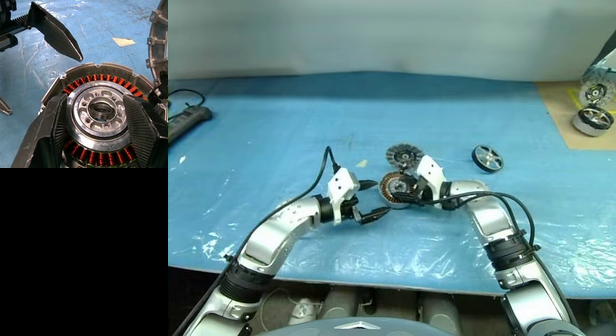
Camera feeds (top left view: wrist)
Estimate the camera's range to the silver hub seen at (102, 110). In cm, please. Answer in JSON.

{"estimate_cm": 10.6}

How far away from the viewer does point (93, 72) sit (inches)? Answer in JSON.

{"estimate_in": 4.8}

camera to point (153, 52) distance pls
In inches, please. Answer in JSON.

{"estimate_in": 3.9}

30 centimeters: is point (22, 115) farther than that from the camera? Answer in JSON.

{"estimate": false}

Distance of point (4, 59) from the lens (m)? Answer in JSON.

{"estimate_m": 0.200}

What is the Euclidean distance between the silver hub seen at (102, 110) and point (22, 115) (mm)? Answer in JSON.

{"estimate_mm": 82}

